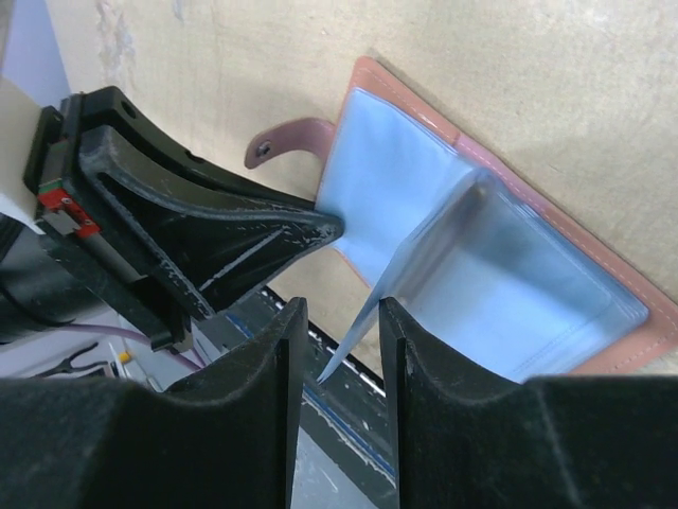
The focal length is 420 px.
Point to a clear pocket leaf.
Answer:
[498, 286]

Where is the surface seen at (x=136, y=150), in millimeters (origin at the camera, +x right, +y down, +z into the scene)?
(-77, -40, 151)

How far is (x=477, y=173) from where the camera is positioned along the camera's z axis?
15.9 centimetres

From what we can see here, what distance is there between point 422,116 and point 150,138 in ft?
0.36

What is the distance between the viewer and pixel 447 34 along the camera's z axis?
152 mm

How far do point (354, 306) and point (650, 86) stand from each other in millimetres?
178

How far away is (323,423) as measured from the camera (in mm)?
319

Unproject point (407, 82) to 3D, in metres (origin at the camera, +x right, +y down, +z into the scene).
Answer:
(0.025, -0.074, 0.172)

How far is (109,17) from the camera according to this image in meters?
0.36

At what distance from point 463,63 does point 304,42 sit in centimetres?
9.1

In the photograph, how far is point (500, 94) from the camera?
0.480 feet

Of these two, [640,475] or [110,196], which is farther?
[110,196]

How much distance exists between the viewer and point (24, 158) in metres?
0.14

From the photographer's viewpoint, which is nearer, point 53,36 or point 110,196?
point 110,196

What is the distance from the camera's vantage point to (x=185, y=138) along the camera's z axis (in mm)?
340

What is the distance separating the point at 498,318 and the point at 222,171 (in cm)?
14.0

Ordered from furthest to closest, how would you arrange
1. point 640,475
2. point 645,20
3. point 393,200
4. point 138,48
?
point 138,48, point 393,200, point 645,20, point 640,475

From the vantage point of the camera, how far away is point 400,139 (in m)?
0.17
